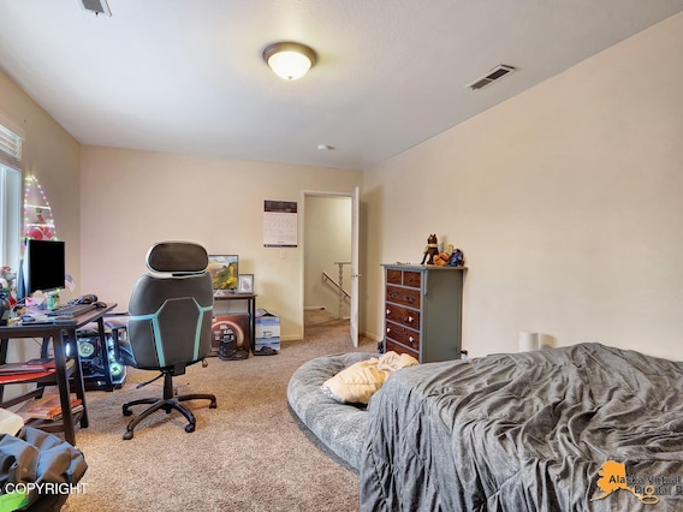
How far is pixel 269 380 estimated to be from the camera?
3.24m

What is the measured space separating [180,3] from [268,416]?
8.53ft

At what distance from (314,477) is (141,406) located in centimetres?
167

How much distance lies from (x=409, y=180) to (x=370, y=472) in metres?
3.28

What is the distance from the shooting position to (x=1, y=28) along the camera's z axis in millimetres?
1892

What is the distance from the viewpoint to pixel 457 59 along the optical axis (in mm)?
2154

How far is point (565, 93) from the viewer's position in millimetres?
2293

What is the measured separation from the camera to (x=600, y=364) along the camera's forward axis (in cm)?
174

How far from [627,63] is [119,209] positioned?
192 inches

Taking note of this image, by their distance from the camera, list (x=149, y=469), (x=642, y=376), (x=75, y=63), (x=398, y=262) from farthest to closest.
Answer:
(x=398, y=262)
(x=75, y=63)
(x=149, y=469)
(x=642, y=376)

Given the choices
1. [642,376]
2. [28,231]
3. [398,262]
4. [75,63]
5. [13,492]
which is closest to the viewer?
[13,492]

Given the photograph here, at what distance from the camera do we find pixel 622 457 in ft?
3.06

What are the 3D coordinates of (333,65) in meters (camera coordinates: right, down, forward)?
(-0.05, -1.27, 2.24)

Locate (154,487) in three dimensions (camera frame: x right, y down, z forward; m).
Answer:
(-0.96, 1.19, 1.73)

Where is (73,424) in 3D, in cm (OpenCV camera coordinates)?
(-168, 106, 212)

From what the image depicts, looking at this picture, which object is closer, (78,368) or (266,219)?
(78,368)

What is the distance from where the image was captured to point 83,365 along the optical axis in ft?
9.59

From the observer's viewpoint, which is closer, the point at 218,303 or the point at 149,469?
the point at 149,469

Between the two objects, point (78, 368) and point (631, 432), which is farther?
point (78, 368)

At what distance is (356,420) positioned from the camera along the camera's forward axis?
78.2 inches

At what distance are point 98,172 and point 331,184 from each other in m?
2.92

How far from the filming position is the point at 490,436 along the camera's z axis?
1.07 m

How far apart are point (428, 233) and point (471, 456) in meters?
2.84
